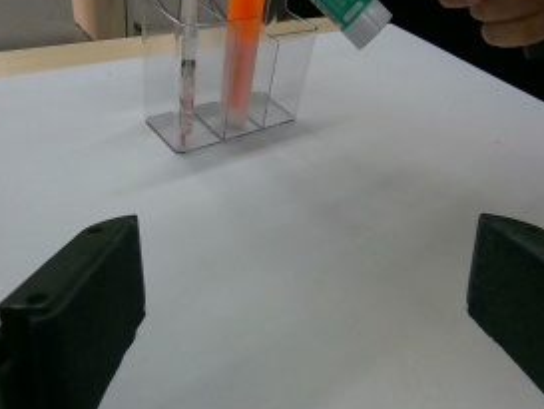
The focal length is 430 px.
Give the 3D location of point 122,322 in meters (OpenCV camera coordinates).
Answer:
(-0.028, 0.022, 0.081)

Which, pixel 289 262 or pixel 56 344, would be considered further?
pixel 289 262

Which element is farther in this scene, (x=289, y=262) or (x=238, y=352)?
(x=289, y=262)

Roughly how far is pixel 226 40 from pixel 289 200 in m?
0.12

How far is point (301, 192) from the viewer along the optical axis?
12.93 inches

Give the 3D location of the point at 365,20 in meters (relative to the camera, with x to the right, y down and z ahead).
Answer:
(0.050, -0.098, 0.231)

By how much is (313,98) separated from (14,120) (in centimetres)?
26.9

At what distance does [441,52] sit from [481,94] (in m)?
0.12

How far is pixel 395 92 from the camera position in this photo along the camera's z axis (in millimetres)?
491

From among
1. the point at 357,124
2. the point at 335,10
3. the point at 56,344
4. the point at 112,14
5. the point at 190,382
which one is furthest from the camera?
the point at 112,14

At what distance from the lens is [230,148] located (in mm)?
356

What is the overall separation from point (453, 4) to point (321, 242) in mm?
160

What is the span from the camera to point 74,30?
2067mm

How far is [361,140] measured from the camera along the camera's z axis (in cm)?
39.9

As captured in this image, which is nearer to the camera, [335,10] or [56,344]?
[56,344]

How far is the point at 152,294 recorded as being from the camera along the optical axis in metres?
0.24

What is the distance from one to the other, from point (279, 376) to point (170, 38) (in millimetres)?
223

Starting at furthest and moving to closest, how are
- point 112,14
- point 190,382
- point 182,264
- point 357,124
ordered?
point 112,14 > point 357,124 > point 182,264 > point 190,382

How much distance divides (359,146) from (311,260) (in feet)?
0.50

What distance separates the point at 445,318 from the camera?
10.28 inches

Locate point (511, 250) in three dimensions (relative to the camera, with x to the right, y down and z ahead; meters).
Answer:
(0.047, 0.009, 0.084)

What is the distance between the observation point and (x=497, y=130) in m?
0.46

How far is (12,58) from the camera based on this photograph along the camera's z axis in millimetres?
450
